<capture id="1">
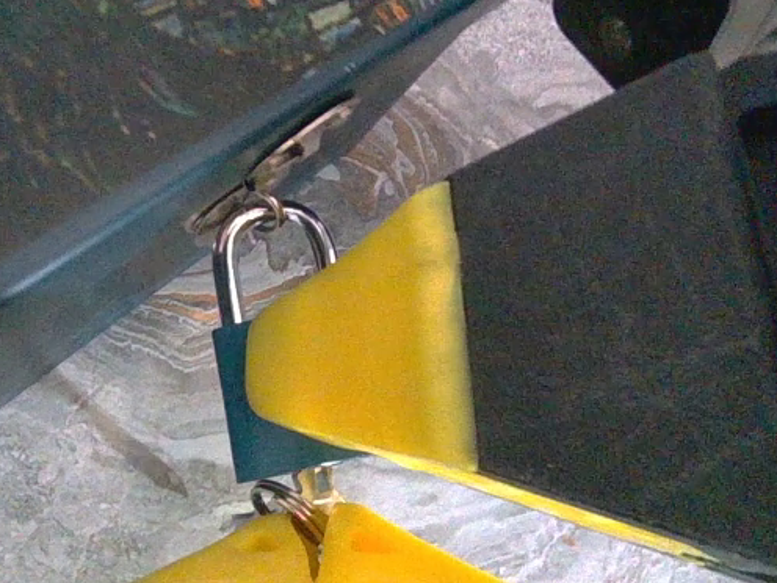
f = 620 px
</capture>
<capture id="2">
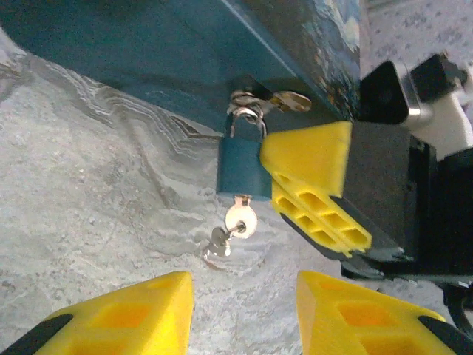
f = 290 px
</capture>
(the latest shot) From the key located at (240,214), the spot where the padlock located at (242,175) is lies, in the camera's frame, 0.001 meters to the right, 0.016 meters up and 0.002 meters back.
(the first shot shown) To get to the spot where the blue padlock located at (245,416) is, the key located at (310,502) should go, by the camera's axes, 0.010 meters to the left, 0.012 meters up and 0.004 meters forward.
